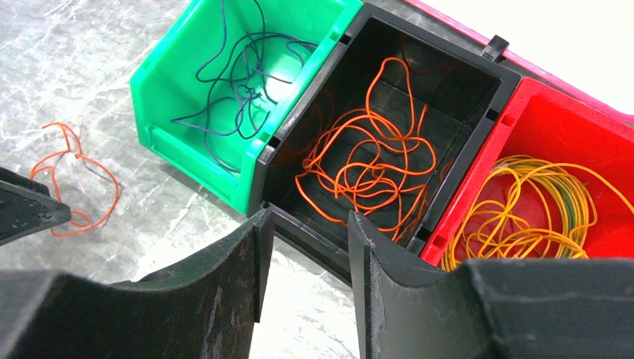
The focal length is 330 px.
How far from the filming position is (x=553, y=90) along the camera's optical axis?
204mm

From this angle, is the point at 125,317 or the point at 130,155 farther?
the point at 130,155

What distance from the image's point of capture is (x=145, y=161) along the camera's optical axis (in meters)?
0.315

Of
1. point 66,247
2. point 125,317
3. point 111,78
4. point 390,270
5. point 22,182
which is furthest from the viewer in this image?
point 111,78

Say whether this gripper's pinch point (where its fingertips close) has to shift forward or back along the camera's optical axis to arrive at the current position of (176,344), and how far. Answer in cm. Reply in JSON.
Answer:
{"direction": "back", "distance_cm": 9.2}

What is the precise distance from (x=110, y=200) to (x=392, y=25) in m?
0.297

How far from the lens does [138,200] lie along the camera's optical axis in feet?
1.006

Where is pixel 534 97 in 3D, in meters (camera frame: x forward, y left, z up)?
(0.207, -0.137, 0.052)

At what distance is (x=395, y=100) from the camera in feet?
0.964

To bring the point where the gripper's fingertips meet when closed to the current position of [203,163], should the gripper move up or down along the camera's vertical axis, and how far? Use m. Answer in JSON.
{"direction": "up", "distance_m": 0.030}

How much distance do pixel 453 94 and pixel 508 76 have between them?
4.8 centimetres

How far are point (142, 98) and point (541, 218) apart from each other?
330mm

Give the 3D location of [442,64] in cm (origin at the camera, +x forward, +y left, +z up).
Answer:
(23.1, -8.5, 8.1)

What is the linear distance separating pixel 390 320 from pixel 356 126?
0.222 meters

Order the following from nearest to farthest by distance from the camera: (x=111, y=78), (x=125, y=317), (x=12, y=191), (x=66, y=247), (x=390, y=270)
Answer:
1. (x=125, y=317)
2. (x=390, y=270)
3. (x=12, y=191)
4. (x=66, y=247)
5. (x=111, y=78)

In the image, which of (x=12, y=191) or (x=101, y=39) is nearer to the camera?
(x=12, y=191)

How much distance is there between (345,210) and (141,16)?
31.1 centimetres

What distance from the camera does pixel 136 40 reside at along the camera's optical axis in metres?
0.348

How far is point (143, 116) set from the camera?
26.0 cm

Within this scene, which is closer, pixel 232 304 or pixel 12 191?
pixel 232 304

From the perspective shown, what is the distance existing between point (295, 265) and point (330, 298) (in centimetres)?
3.9

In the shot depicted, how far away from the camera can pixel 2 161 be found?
0.334m

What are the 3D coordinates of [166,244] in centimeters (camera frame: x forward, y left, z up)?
(29.4, 14.2, -6.1)

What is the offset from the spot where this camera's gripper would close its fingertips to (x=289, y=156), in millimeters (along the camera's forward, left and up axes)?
(90, 19, 34)

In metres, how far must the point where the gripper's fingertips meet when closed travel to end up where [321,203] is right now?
0.131

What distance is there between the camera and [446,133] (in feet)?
0.927

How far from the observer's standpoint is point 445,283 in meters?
0.039
